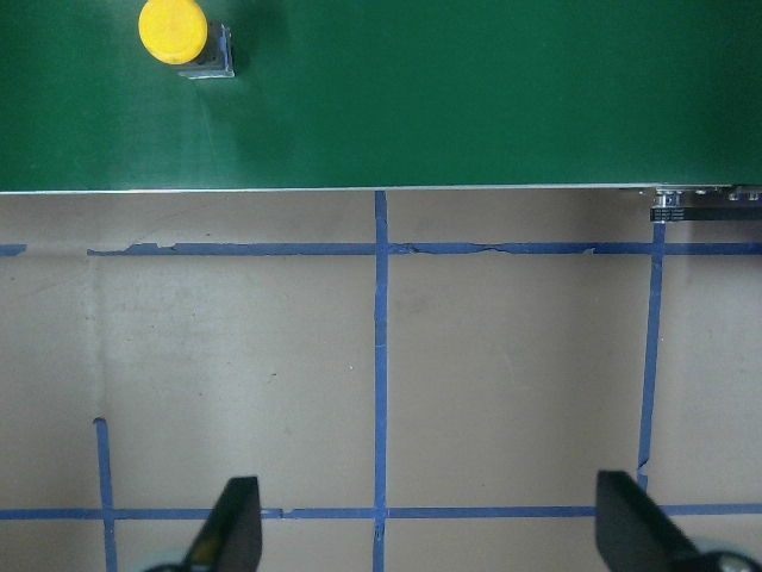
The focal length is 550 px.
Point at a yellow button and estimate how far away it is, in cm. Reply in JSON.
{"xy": [173, 29], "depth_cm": 32.3}
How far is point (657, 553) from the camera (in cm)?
11.2
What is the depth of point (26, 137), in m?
0.384
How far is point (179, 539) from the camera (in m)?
0.511
